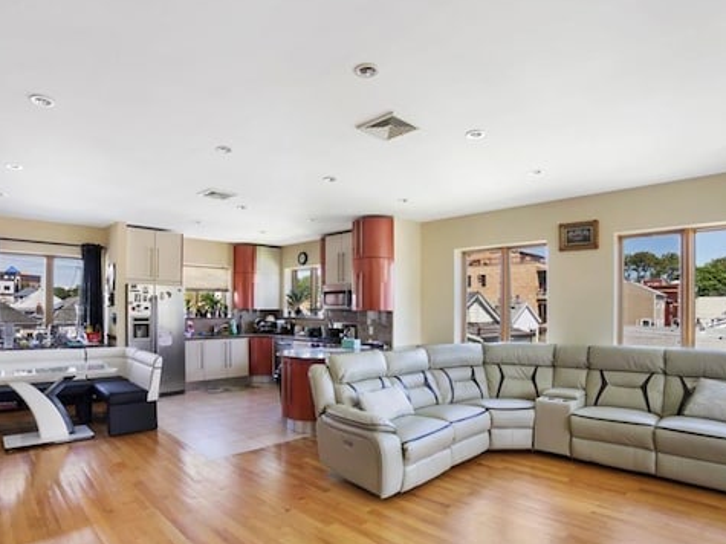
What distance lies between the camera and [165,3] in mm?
1823

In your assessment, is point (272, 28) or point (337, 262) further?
point (337, 262)

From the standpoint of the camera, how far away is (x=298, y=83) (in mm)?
2520

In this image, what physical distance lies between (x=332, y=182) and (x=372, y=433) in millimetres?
2444

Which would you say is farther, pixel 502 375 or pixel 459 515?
pixel 502 375

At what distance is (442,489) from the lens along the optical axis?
3.49m

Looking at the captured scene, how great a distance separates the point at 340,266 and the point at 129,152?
153 inches

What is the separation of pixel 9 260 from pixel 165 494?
16.2 feet

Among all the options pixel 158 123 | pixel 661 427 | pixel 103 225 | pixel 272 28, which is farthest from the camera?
pixel 103 225

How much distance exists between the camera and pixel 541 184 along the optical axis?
471 centimetres

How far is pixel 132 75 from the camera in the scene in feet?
7.74

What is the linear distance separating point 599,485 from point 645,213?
9.13 feet

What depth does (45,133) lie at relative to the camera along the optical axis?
3.08m

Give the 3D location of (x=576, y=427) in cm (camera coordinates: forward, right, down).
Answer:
(421, 194, 143)

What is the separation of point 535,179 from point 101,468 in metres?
4.77

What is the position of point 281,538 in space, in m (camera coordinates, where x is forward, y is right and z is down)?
(2.63, -0.50, 1.62)

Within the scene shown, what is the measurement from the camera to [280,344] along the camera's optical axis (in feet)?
25.7

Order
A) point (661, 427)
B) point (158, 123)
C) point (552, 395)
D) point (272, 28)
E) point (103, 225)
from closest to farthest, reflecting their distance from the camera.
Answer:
1. point (272, 28)
2. point (158, 123)
3. point (661, 427)
4. point (552, 395)
5. point (103, 225)

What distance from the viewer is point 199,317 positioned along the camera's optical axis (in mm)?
8097

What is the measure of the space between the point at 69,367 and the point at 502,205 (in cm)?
527

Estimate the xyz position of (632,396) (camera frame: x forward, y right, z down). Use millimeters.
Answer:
(4432, 2543, 1196)

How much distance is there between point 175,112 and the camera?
2.83 metres

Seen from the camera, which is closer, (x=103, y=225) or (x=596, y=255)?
(x=596, y=255)
